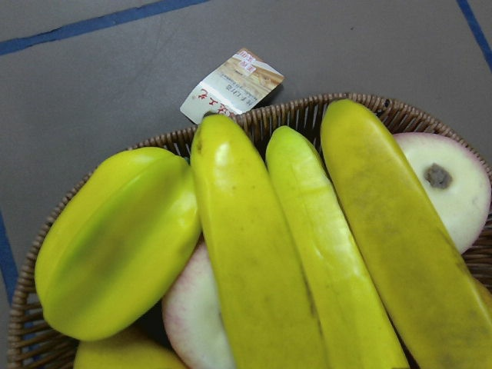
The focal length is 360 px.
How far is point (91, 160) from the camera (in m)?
0.244
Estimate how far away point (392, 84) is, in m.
0.286
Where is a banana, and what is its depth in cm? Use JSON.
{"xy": [436, 307], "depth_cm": 14.5}
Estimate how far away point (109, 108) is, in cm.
25.2
